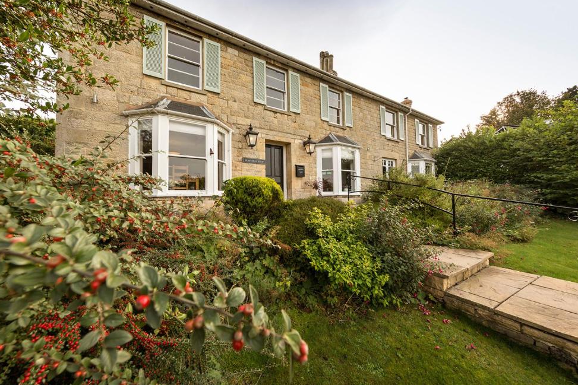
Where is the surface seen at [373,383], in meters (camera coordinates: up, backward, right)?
(-1.64, -1.83, 0.73)

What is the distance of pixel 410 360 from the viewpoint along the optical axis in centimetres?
205

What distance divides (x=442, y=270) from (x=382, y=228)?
3.09 ft

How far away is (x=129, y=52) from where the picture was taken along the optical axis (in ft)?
16.8

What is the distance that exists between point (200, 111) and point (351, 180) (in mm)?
6201

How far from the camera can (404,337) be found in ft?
7.55

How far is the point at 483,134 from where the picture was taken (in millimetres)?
11651

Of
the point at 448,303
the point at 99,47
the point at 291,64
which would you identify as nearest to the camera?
the point at 448,303

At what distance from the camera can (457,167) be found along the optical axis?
1207 cm

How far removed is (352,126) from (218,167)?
21.3 ft

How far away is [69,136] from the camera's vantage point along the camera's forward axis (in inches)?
180

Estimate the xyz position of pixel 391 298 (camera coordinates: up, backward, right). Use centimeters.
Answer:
(-139, -279, 136)

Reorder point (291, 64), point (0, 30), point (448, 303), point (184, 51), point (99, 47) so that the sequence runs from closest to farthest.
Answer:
point (0, 30), point (448, 303), point (99, 47), point (184, 51), point (291, 64)

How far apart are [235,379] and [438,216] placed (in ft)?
18.4

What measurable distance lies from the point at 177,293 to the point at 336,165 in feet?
26.4

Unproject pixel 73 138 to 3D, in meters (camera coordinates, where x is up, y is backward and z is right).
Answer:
(1.19, -4.61, -4.68)

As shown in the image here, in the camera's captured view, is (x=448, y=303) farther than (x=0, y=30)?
Yes

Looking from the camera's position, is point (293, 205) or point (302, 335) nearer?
point (302, 335)

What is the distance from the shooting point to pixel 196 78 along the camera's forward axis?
613 centimetres

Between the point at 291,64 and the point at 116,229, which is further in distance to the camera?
the point at 291,64

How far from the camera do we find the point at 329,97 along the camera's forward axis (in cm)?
919

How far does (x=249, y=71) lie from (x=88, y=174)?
648cm

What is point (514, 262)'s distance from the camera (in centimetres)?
378
